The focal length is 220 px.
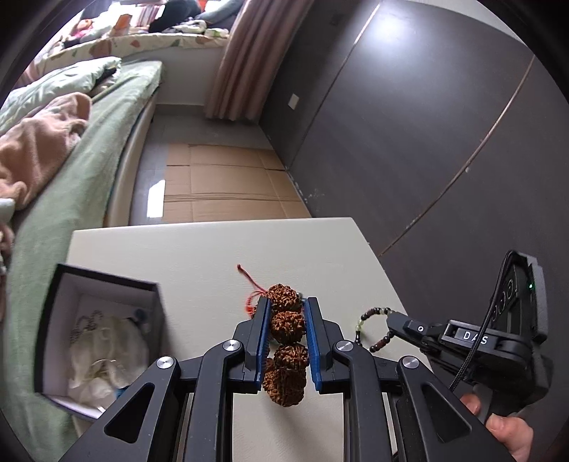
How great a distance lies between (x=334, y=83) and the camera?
2.597 ft

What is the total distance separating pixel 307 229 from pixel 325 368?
25.4 cm

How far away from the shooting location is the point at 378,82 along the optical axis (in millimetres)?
598

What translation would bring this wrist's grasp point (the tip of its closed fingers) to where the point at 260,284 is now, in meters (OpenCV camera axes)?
(-0.029, 0.007, 0.108)

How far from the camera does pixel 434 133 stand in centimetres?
47.7

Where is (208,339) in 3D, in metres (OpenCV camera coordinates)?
(-0.072, 0.086, 0.182)

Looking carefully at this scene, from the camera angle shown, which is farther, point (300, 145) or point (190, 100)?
point (190, 100)

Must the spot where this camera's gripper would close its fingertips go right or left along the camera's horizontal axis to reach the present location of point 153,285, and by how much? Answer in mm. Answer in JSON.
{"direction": "left", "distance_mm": 97}

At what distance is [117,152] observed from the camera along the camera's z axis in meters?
0.372

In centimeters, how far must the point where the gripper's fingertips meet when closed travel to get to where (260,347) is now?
5.1

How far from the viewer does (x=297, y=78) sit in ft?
3.357

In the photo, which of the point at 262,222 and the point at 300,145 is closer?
the point at 262,222

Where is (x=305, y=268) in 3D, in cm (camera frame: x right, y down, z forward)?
(2.4, 2.7, 27.4)

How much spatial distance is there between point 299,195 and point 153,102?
100.4 cm

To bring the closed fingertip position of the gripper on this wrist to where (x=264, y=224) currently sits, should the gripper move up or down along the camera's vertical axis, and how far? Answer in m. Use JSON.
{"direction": "up", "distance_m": 0.065}

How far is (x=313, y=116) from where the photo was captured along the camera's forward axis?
0.957 m

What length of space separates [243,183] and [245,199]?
12.0 centimetres

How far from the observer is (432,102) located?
0.448 m

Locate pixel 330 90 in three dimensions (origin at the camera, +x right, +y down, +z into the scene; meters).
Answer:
(0.208, -0.739, 0.822)

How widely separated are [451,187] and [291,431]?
25.54 inches

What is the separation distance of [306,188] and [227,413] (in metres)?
1.082

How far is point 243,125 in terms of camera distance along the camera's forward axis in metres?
1.426

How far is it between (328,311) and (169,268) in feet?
0.607

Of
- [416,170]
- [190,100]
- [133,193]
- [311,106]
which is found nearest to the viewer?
[416,170]

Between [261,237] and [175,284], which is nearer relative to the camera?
[175,284]

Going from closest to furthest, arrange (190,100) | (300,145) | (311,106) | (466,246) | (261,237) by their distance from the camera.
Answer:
(261,237) → (466,246) → (311,106) → (300,145) → (190,100)

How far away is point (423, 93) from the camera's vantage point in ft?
1.519
